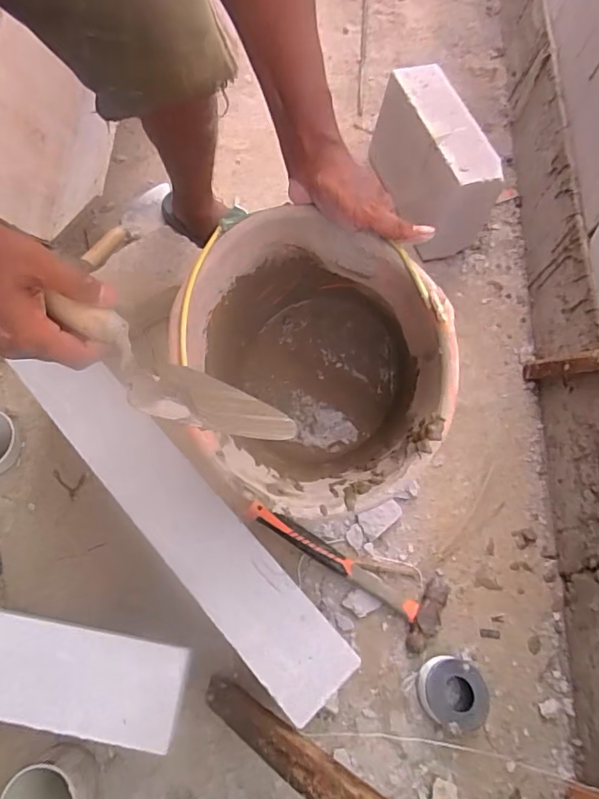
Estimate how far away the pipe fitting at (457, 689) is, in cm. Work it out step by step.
Opposite edges: (452, 656), (452, 732)
True size ≈ 10.9 cm
Size in pixels = 732 - 656 = 76 px
Focal length ≈ 510 px
Depth = focal length * true size / size in pixels = 510 * 10.9 / 76 = 73.1 cm
